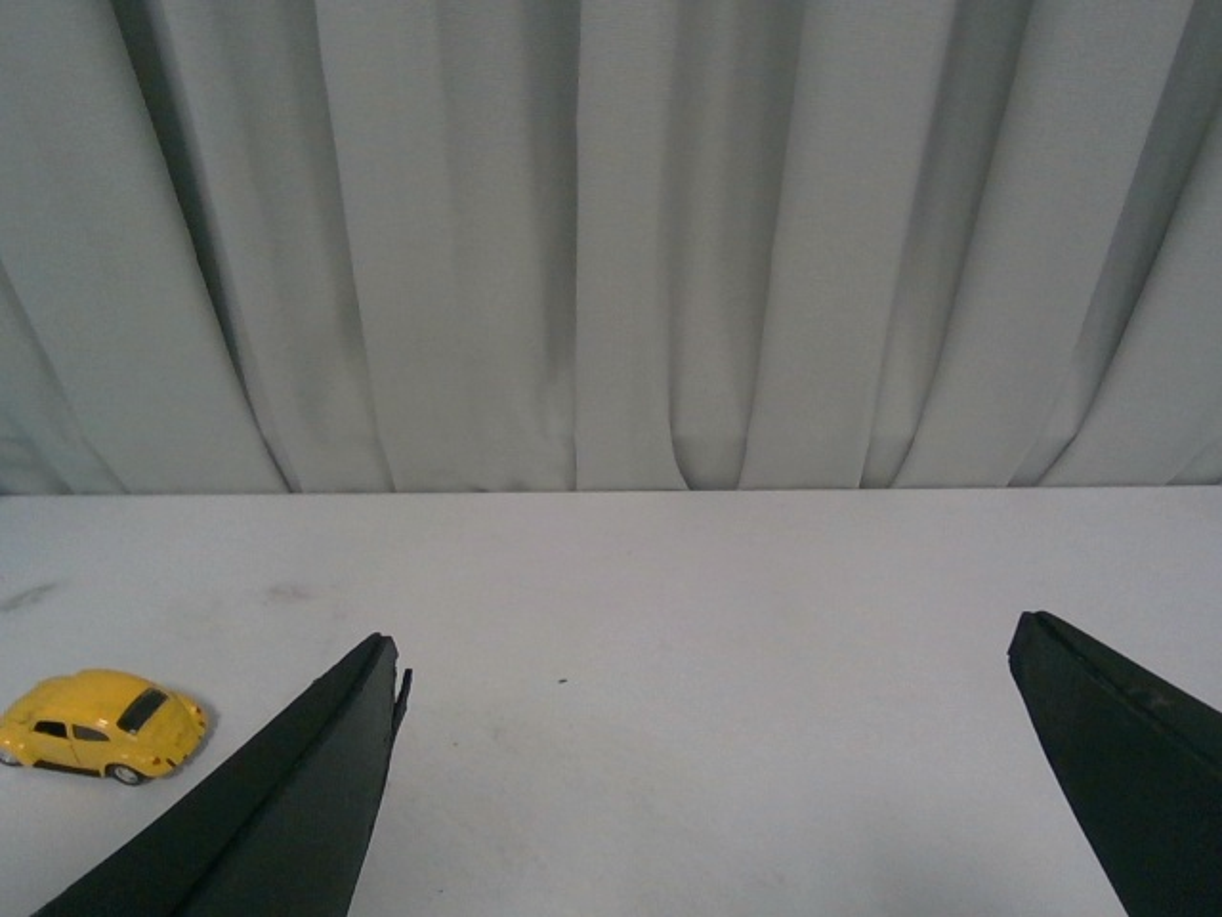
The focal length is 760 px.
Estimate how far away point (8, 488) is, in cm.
62.0
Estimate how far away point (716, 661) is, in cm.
45.3
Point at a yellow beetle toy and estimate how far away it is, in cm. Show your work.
Position in the image: (102, 726)
Opposite edges: (95, 775), (112, 671)
Size in pixels = sqrt((112 - 95)^2 + (775 - 671)^2) = 105 px
True size ≈ 5.1 cm
Depth = focal length * true size / size in pixels = 760 * 5.1 / 105 = 36.9 cm
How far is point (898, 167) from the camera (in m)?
0.440
